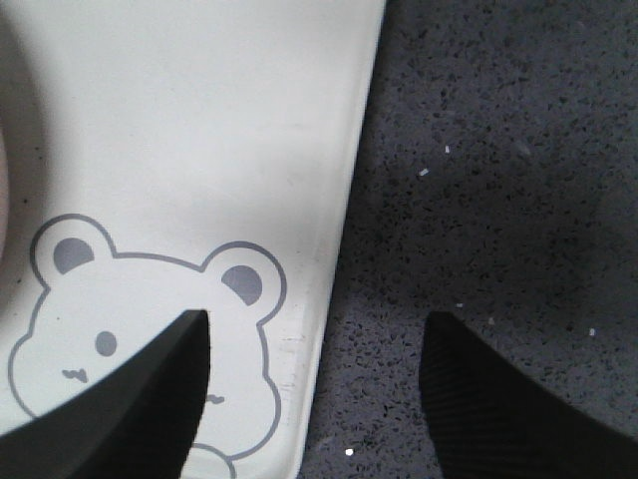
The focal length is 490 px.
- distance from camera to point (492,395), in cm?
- 8.1 cm
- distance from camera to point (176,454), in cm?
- 9.5 cm
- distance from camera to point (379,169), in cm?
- 19.3 cm
